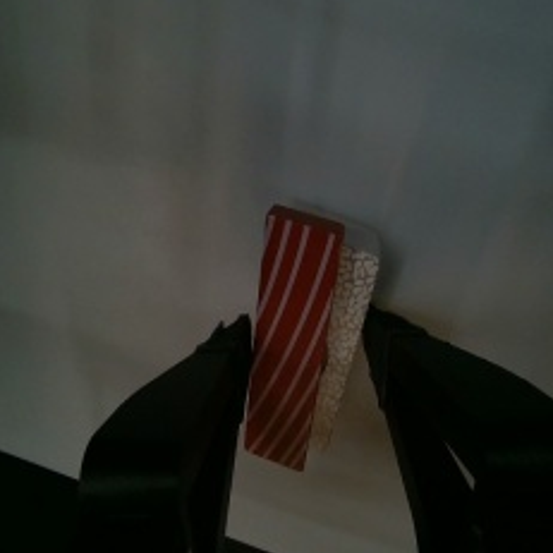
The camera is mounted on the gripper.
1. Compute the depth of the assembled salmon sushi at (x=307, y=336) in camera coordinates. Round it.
Approx. 13 cm
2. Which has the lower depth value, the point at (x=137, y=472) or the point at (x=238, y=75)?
The point at (x=137, y=472)
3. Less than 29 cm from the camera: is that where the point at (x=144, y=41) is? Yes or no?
Yes
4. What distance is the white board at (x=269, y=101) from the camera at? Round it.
Approx. 14 cm
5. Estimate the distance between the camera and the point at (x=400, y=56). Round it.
Approx. 13 cm
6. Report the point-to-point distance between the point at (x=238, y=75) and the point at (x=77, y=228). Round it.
Approx. 10 cm
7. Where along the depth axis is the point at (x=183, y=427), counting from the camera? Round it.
Approx. 8 cm
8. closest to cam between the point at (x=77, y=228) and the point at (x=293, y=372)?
The point at (x=293, y=372)
